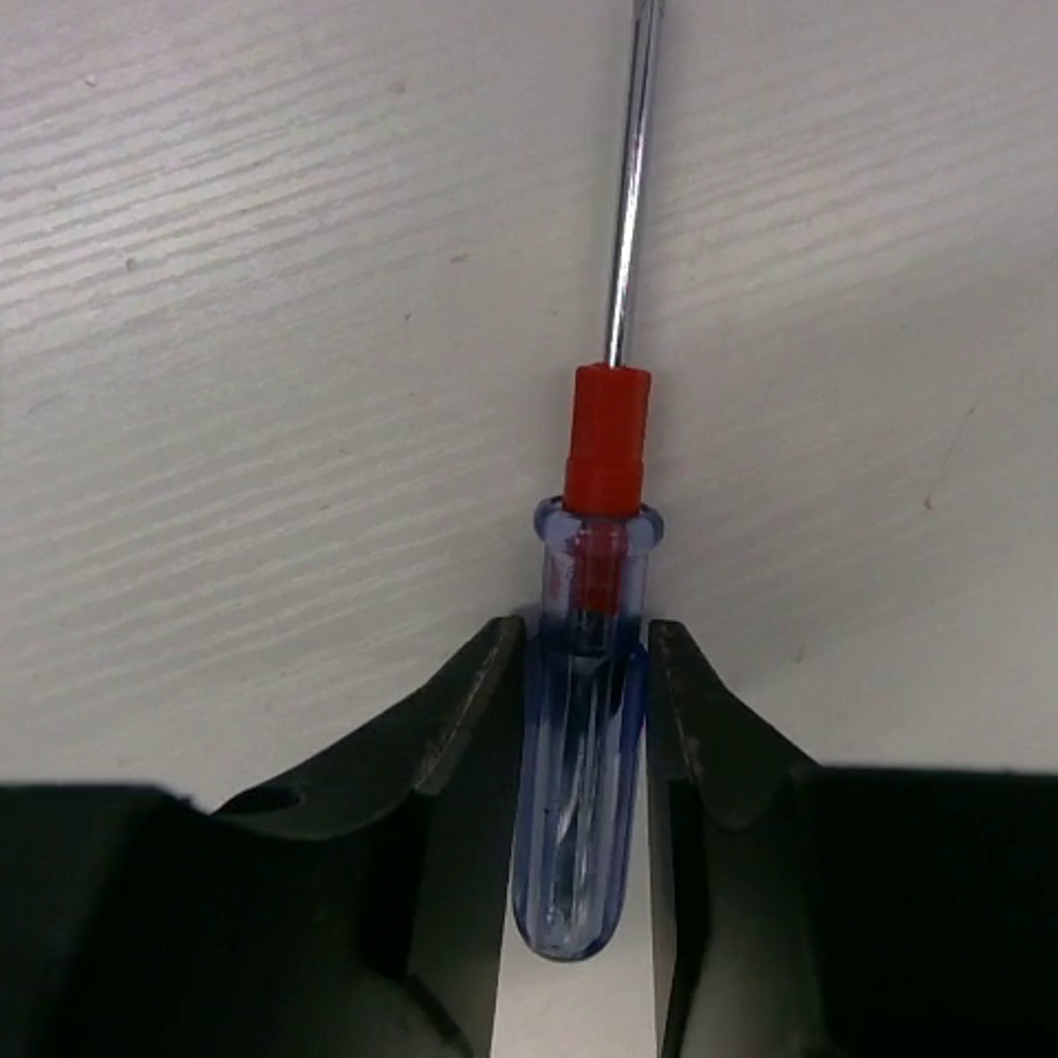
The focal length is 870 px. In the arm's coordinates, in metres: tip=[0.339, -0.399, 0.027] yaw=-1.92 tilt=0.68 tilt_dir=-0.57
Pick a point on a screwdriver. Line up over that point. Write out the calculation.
Screwdriver: at (585, 682)
Spot straight below the gripper: (581, 640)
Error right in the image ~ -0.001 m
Error up in the image ~ -0.004 m
Image right, in the arm's axes = (cos(yaw), sin(yaw)) = (cos(-1.92), sin(-1.92)) = (-0.342, -0.940)
Image up, in the arm's axes = (-sin(yaw), cos(yaw)) = (0.940, -0.342)
Move = error right * image right + error up * image up = -0.001 * (-0.342, -0.940) + (-0.004) * (0.940, -0.342) = (-0.003, 0.002) m
Goal = tip + move = (0.339, -0.399) + (-0.003, 0.002) = (0.336, -0.397) m
Distance to move = sqrt((-0.003)**2 + 0.002**2) = 0.004 m
Lined up already (within 0.02 m)? 0.004 < 0.02, so yes
